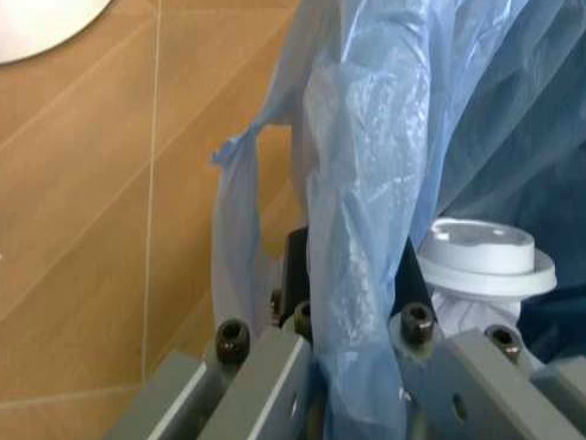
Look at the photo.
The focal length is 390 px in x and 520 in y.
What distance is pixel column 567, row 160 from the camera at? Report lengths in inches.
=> 7.9 in.
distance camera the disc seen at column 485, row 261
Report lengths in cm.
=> 20.5 cm.
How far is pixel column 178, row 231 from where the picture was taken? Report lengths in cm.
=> 45.9 cm.
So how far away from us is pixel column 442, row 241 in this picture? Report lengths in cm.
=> 21.4 cm.
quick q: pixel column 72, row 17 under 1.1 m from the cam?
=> Yes.
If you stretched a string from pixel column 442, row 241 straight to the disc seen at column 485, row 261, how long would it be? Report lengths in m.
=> 0.024 m.
